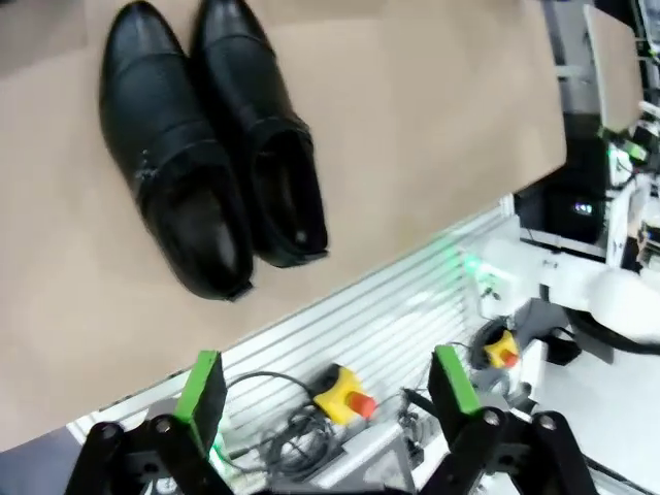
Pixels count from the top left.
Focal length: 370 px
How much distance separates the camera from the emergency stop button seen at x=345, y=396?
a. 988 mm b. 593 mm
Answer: b.
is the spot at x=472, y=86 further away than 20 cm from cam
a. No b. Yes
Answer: b.
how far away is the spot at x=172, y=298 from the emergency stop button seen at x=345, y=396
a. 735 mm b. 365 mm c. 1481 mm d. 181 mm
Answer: b.
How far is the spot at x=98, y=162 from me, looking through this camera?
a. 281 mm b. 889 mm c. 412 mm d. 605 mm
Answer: a.
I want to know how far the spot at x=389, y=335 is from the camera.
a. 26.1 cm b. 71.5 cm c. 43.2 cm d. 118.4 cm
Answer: b.
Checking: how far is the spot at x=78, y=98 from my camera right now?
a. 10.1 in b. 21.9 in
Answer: a.
